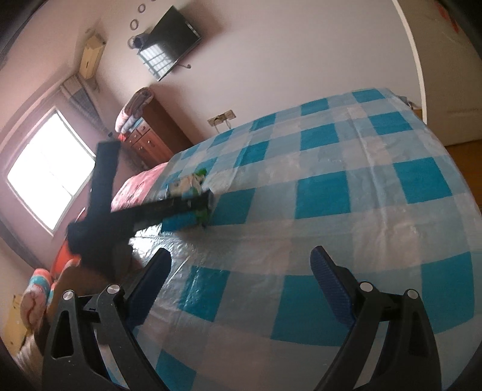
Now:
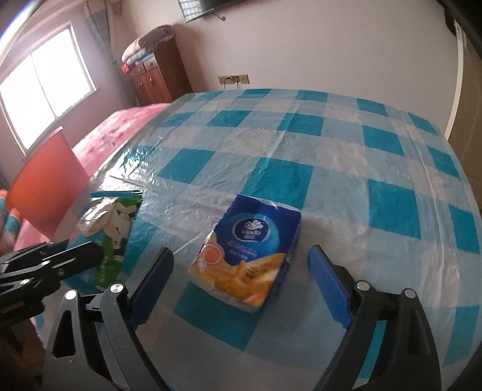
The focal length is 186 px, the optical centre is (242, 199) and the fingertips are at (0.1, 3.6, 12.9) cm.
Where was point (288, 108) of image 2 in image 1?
[243, 143]
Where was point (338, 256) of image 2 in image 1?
[269, 248]
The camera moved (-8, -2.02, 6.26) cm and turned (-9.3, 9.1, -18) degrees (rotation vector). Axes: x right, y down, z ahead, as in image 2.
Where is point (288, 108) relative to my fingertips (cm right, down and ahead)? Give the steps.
Match in image 1: (243, 143)
Lens distortion: too large to triangulate
Depth ≈ 25.8 cm
Right of the camera ≈ 7.1 cm
Down from the camera ≈ -14.1 cm
From the fingertips = (right, down, depth) - fingertips = (7.1, -14.1, 25.8) - (0.1, 3.6, 12.9) = (7.0, -17.7, 12.9) cm
Would the fingertips close on that exact spot? no
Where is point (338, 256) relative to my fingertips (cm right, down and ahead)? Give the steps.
Match in image 1: (269, 248)
Lens distortion: too large to triangulate
Depth ≈ 11.2 cm
Right of the camera ≈ 6.6 cm
Down from the camera ≈ 4.0 cm
From the fingertips = (right, down, depth) - fingertips = (6.6, 4.0, 11.2) - (0.1, 3.6, 12.9) = (6.5, 0.4, -1.7) cm
Would the fingertips close on that exact spot? no
